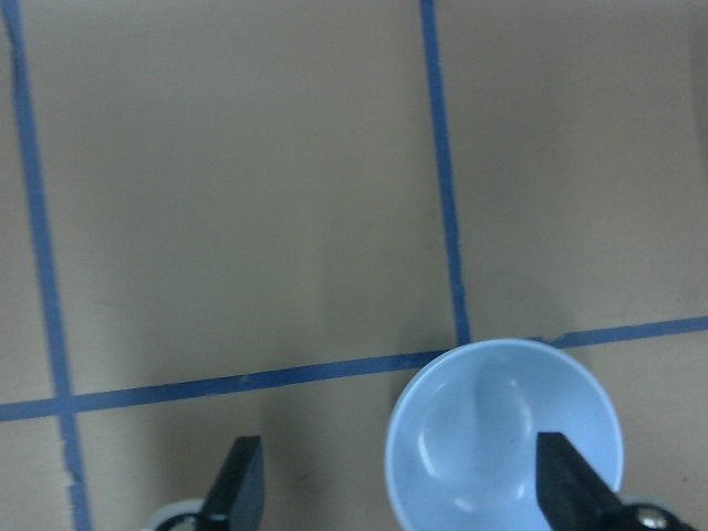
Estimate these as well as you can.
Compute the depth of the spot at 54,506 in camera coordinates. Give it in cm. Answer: I'd estimate 30.2 centimetres.
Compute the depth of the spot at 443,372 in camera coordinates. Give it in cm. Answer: I'd estimate 32.2 centimetres.
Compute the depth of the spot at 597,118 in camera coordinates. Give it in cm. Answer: I'd estimate 34.5 centimetres.
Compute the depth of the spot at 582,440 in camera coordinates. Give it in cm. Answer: I'd estimate 31.6 centimetres.
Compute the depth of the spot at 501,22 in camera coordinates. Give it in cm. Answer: I'd estimate 32.9 centimetres.
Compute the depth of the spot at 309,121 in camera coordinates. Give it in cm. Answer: I'd estimate 31.3 centimetres.
